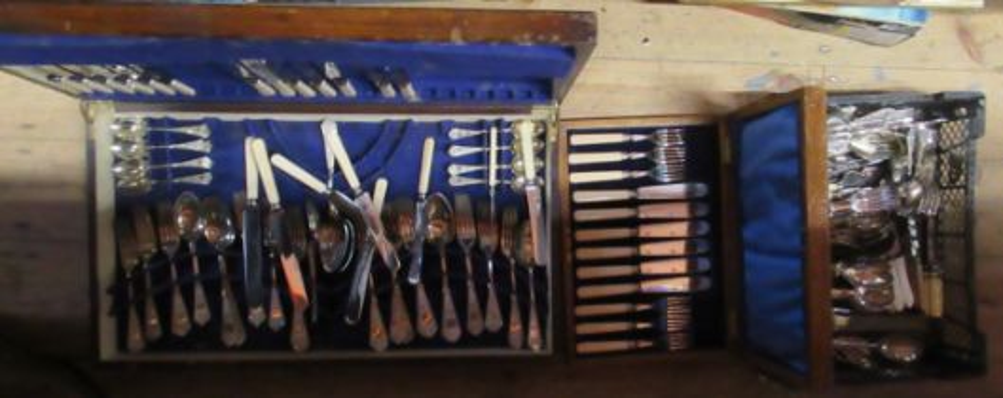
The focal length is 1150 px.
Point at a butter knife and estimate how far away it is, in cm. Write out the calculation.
Location: (253, 243)
Edge pixels: (249, 139), (256, 325)
Apparent span = sqrt((256 - 249)^2 + (325 - 139)^2) = 186 px
True span ≈ 23.5 cm
Distance = focal length * true span / apparent span = 1150 * 23.5 / 186 = 145.3 cm
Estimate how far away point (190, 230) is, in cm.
146.6
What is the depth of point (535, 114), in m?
1.52
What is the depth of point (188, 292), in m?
1.50
